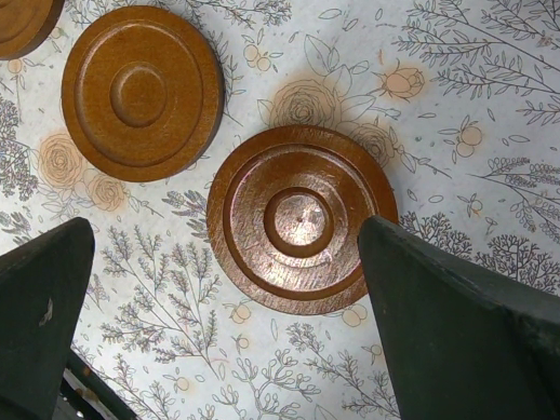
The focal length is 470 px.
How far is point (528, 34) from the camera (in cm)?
23.1
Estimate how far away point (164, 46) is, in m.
0.284
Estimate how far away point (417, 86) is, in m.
0.249
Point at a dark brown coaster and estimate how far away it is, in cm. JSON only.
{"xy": [302, 185], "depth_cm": 26.5}
